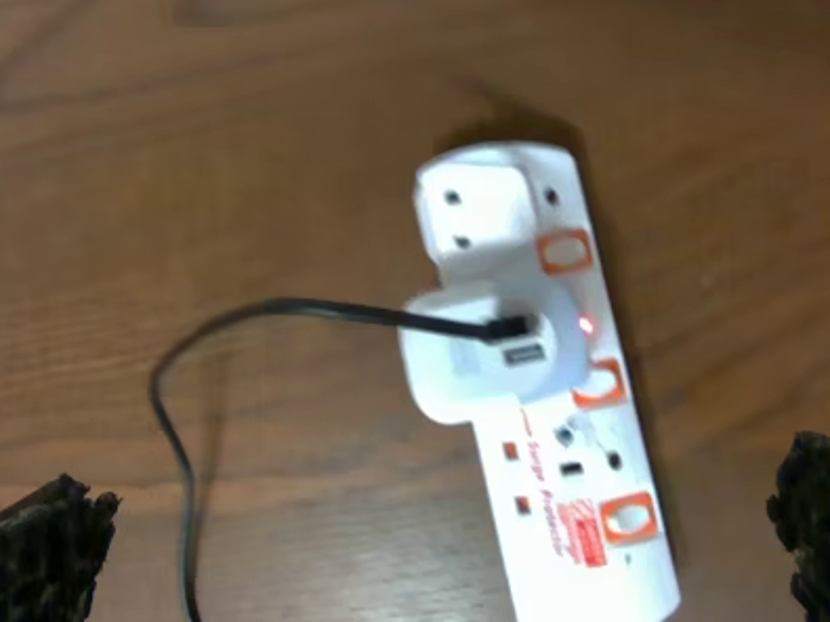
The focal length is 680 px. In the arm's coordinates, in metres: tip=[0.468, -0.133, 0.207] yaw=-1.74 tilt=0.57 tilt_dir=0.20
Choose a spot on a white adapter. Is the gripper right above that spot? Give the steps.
White adapter: at (538, 394)
Spot straight below the gripper: (508, 406)
Error right in the image ≈ 0.010 m
Error up in the image ≈ 0.005 m
Image right, in the arm's axes = (cos(yaw), sin(yaw)) = (cos(-1.74), sin(-1.74)) = (-0.168, -0.986)
Image up, in the arm's axes = (-sin(yaw), cos(yaw)) = (0.986, -0.168)
Move = error right × image right + error up × image up = 0.010 × (-0.168, -0.986) + 0.005 × (0.986, -0.168) = (0.003, -0.011) m
Goal = tip + move = (0.468, -0.133) + (0.003, -0.011) = (0.471, -0.144) m
Distance to move = √(0.003² + (-0.011)²) = 0.011 m
Lined up (within 0.02 m)? 0.011 < 0.02, so yes
